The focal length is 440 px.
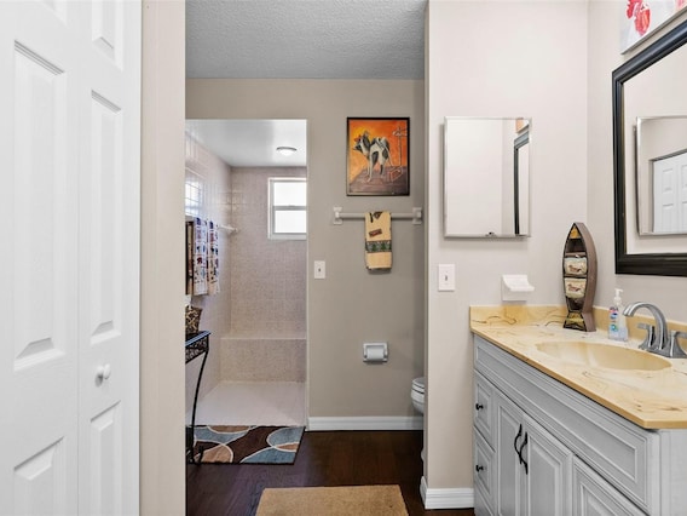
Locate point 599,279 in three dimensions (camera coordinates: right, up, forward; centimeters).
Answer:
(118, -10, 199)

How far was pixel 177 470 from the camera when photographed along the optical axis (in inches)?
56.6

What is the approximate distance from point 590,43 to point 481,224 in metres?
1.00

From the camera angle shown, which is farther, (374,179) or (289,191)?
(289,191)

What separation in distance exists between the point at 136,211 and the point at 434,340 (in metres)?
1.45

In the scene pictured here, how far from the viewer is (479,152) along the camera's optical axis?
2.09m

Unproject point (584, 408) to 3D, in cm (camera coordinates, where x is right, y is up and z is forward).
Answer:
(62, -39, 112)

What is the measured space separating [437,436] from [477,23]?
2.02 metres

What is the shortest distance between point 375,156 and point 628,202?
1.70 m

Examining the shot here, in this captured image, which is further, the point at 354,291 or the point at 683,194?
the point at 354,291

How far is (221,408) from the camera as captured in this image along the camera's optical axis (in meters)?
3.55

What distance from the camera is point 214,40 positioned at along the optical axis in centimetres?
259

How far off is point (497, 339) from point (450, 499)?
3.02ft

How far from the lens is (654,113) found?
1645mm

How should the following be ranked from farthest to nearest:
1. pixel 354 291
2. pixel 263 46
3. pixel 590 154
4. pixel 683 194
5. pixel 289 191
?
pixel 289 191 > pixel 354 291 > pixel 263 46 > pixel 590 154 > pixel 683 194

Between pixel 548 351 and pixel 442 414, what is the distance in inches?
26.2

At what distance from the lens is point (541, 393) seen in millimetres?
1367

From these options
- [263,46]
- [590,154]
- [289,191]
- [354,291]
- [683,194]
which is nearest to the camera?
[683,194]

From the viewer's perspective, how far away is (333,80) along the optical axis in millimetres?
3100

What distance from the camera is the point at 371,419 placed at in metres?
3.12

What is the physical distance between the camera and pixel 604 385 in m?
1.09

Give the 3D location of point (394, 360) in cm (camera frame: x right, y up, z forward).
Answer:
(37, -74, 314)
